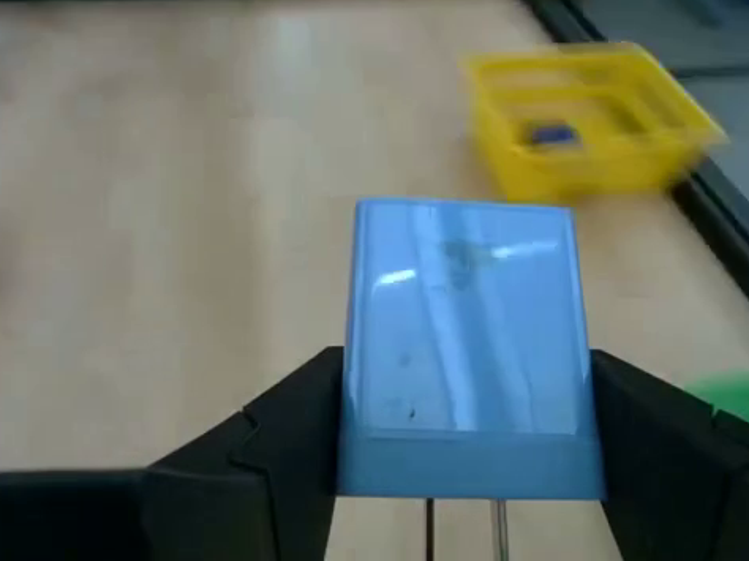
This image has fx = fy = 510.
Width-wise, the light-blue charger block comes in at forty-two millimetres.
